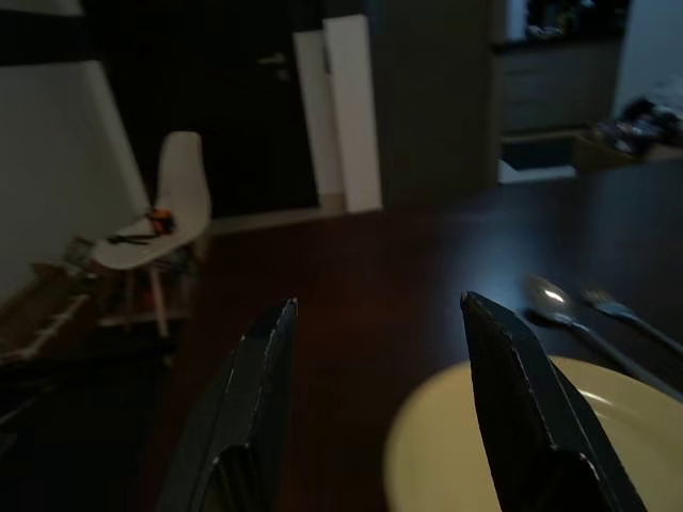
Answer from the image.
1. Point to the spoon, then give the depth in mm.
(x=555, y=304), 383 millimetres
